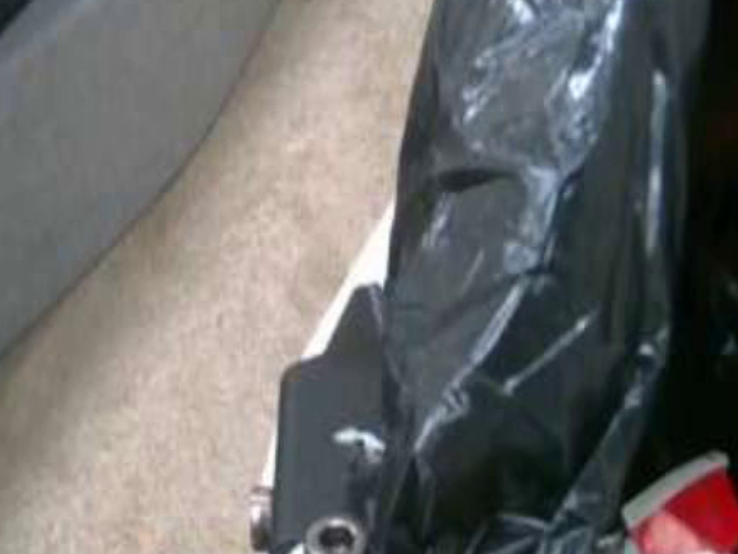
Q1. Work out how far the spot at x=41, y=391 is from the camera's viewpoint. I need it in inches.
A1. 24.3 in.

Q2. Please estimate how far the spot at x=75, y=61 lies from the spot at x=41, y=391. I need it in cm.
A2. 19.0 cm.

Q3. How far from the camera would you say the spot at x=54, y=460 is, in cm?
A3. 57.6 cm.

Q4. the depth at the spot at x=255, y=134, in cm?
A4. 78.5 cm.

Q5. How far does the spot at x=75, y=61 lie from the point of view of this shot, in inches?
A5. 24.1 in.

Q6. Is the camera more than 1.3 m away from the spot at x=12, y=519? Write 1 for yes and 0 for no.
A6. 0

